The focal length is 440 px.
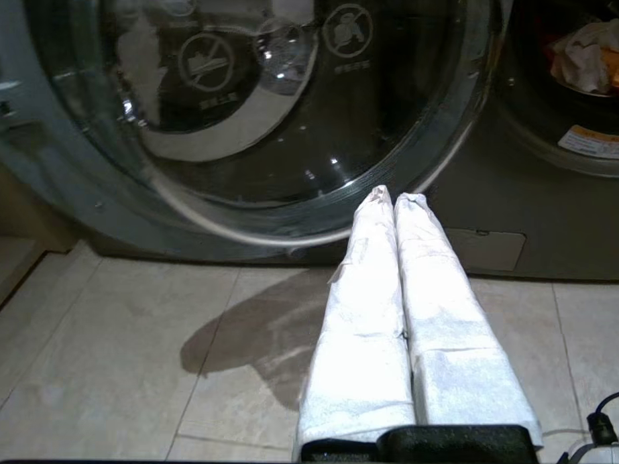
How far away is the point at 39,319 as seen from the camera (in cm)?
95.1

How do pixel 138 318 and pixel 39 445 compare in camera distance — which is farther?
pixel 138 318

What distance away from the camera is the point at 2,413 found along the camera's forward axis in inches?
32.18

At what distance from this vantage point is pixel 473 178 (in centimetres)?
70.0

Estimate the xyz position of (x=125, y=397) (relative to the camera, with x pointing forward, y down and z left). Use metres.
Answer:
(0.808, 0.296, 0.325)

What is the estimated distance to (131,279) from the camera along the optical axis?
0.996 m

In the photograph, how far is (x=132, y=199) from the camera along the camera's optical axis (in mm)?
455

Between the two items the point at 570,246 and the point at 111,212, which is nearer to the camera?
the point at 111,212

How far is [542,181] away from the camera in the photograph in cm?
67.4

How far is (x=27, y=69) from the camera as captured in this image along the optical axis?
353mm

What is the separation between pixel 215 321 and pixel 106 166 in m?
0.527

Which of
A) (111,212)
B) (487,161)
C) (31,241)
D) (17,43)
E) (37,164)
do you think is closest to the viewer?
(17,43)

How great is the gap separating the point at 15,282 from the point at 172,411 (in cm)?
49.6

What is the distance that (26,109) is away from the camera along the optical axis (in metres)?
0.374

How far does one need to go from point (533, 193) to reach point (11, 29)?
27.05 inches

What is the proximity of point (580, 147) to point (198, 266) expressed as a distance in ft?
2.584

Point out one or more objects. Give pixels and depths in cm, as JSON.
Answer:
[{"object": "clothes", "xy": [614, 61], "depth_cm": 69.5}]

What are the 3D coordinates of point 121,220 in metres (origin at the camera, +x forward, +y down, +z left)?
(0.471, -0.011, 0.193)
